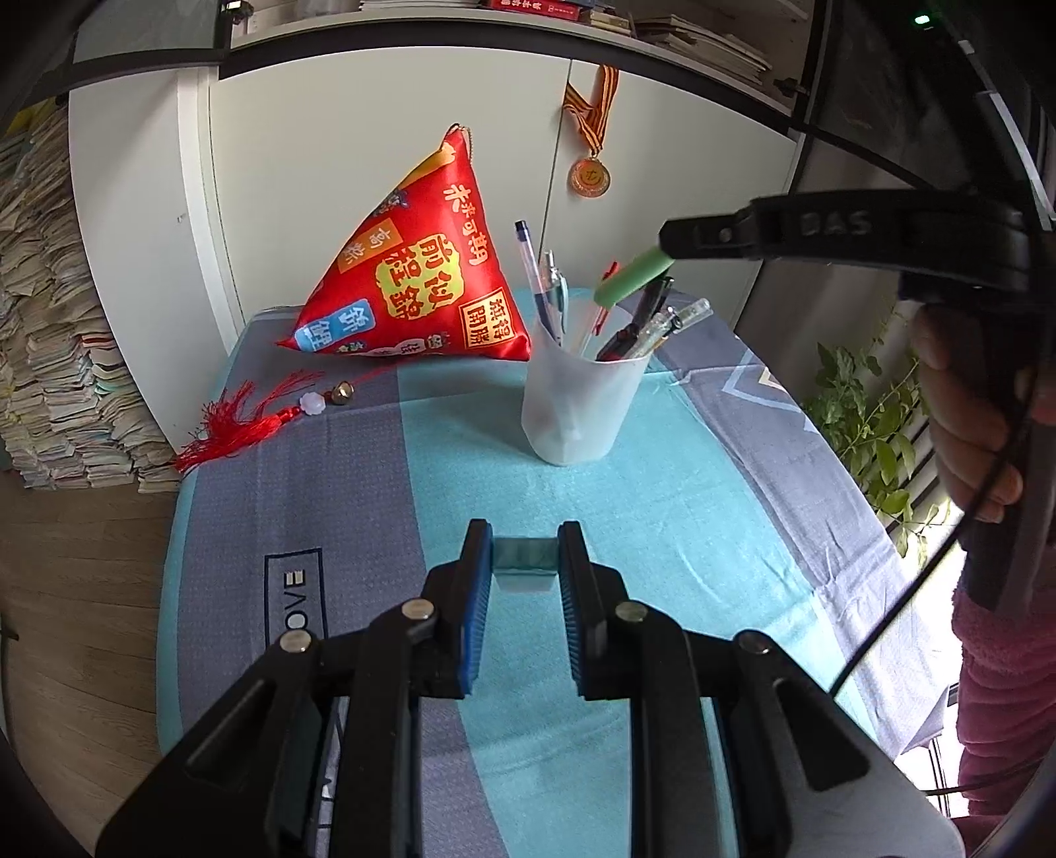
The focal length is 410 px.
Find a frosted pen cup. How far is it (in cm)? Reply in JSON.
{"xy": [577, 400], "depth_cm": 24.0}
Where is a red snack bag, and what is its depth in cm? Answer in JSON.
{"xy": [416, 281], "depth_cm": 26.3}
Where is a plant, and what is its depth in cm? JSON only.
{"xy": [870, 442], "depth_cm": 51.4}
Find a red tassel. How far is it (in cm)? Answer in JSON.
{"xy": [225, 433], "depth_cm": 24.8}
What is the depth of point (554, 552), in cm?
12.2
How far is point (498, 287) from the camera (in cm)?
30.9
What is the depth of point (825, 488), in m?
0.299
